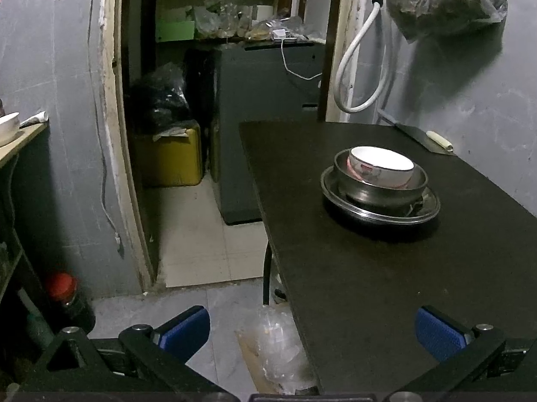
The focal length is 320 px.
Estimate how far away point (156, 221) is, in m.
1.574
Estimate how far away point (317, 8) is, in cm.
146.9
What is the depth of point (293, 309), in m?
0.282
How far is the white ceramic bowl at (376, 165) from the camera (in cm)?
40.2
